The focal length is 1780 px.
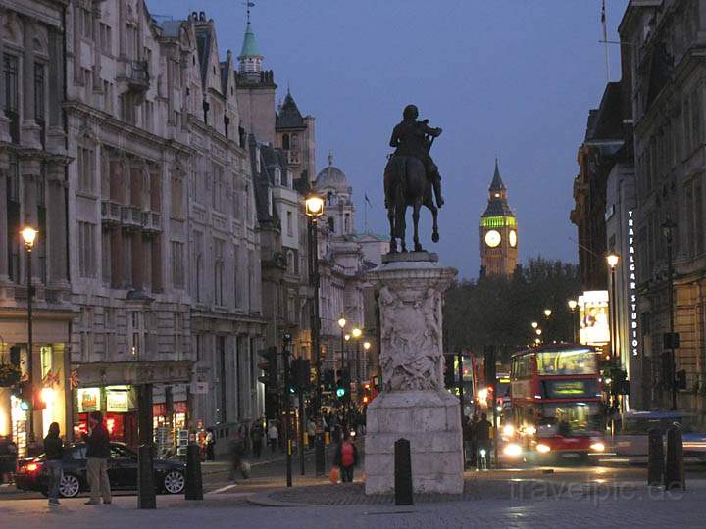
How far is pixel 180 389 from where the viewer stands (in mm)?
73875

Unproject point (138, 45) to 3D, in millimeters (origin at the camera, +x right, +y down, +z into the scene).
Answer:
(-8543, -8739, 71125)

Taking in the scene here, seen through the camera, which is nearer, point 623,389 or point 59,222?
point 59,222

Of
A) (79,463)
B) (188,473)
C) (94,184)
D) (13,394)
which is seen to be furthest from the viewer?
(94,184)

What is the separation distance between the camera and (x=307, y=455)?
2876 inches

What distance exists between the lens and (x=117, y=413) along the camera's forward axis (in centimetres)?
6606

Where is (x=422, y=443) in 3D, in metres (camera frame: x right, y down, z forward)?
(1.16, 3.01, 30.00)

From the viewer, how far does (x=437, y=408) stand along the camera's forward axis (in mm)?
30312

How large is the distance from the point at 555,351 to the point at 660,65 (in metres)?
24.2

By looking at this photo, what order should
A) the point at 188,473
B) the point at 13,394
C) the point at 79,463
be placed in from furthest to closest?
the point at 13,394 > the point at 79,463 > the point at 188,473

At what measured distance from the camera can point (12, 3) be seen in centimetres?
5522

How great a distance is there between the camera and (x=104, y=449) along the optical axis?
31.8 metres

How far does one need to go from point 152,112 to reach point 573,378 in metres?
22.7

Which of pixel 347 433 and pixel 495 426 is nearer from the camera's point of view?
pixel 347 433

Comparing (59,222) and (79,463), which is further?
(59,222)

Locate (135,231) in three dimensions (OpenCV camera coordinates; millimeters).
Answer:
(-8402, -1271, 69000)

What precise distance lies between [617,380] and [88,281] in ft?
80.9

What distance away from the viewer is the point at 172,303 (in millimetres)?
72938

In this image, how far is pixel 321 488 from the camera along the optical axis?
33719mm

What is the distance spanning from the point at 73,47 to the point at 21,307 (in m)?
11.7

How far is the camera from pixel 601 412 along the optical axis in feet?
191

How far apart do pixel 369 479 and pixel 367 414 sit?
1203mm

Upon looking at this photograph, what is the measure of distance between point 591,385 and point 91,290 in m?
18.1
